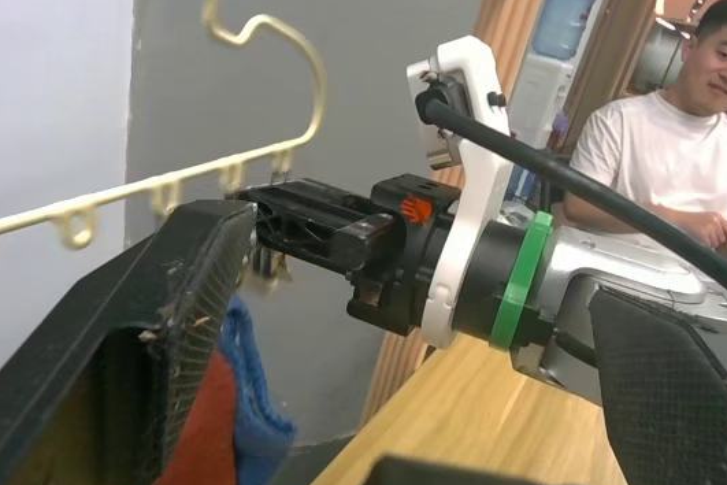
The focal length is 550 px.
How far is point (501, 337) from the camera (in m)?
0.20
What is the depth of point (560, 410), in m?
0.50
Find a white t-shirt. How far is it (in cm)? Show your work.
Location: (671, 158)
Endpoints: (674, 208), (703, 118)
Size in the image = √((703 - 674)² + (208 - 118)²) = 95 px
True size ≈ 19.4 cm
Distance from the camera = focal length · true size / size in the image = 550 · 19.4 / 95 = 112.3 cm
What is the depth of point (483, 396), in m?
0.52
